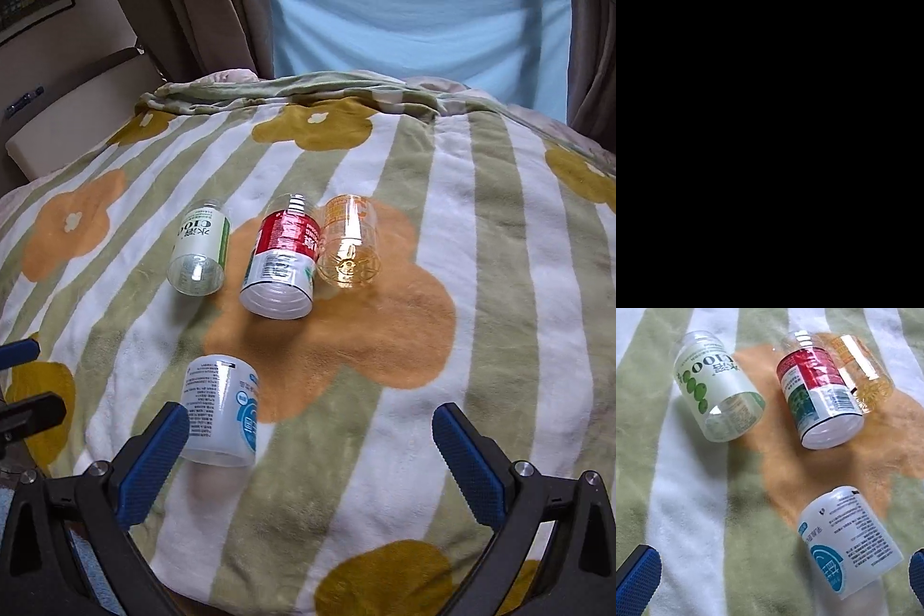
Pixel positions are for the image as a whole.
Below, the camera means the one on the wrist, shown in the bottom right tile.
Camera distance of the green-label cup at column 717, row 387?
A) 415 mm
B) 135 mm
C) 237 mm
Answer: C)
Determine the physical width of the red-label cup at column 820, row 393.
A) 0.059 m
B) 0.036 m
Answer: A)
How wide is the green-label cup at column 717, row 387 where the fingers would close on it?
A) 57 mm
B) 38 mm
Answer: A)
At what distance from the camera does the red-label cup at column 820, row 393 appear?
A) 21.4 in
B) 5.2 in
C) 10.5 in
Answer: C)
